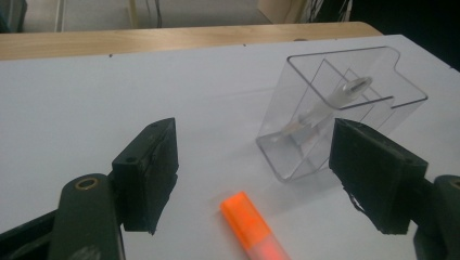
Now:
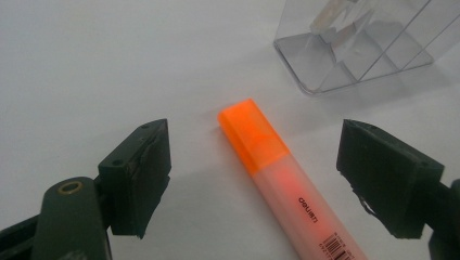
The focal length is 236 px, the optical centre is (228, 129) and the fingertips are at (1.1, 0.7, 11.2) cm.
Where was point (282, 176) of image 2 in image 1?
[268, 251]
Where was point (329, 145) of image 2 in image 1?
[298, 222]
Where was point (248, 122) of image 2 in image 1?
[242, 210]
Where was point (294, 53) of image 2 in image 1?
[271, 150]
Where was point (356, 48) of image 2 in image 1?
[317, 144]
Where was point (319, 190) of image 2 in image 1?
[292, 258]
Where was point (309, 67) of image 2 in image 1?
[282, 162]
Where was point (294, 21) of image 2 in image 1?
[271, 121]
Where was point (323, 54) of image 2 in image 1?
[293, 149]
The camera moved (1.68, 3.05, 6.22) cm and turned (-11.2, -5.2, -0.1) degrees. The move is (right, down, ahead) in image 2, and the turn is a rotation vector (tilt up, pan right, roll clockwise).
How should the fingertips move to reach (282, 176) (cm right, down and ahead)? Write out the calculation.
Match in image 1: (268, 251)
Lens distortion: small
Corrected for the turn = (268, 251) rotated by (11.2, 5.2, 0.1) degrees = (286, 199)
Shift in y = 199 − 176 = 23 px
Pixels from centre = 199 − 129 = 70 px
Depth = (focal length × move down − pixels from centre × move ahead) / shift = (236 × 3.05 − 70 × 6.22) / 23 = (719.8 − 435.4) / 23 = 284.4 / 23 = 12.4 cm
Right of the camera = (x − centre x) × depth / focal length = (282 − 228) × 12.4 / 236 = 2.8 cm
Down from the camera = (y − centre y) × depth / focal length = (176 − 129) × 12.4 / 236 = 2.5 cm
From the fingertips = (right, down, depth) − fingertips = (2.8, 2.5, 12.4) − (1.1, 0.7, 11.2) = (1.7, 1.8, 1.2) cm
Would closing now pinch that exact spot? no
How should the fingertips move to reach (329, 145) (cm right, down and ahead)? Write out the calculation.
Match in image 1: (298, 222)
Lens distortion: small
Corrected for the turn = (298, 222) rotated by (11.2, 5.2, 0.1) degrees = (317, 174)
Shift in y = 174 − 145 = 29 px
Pixels from centre = 174 − 129 = 45 px
Depth = (focal length × move down − pixels from centre × move ahead) / shift = (236 × 3.05 − 45 × 6.22) / 29 = (719.8 − 279.9) / 29 = 439.9 / 29 = 15.2 cm
Right of the camera = (x − centre x) × depth / focal length = (329 − 228) × 15.2 / 236 = 6.5 cm
Down from the camera = (y − centre y) × depth / focal length = (145 − 129) × 15.2 / 236 = 1.0 cm
From the fingertips = (right, down, depth) − fingertips = (6.5, 1.0, 15.2) − (1.1, 0.7, 11.2) = (5.4, 0.3, 4.0) cm
Would closing now pinch that exact spot? no
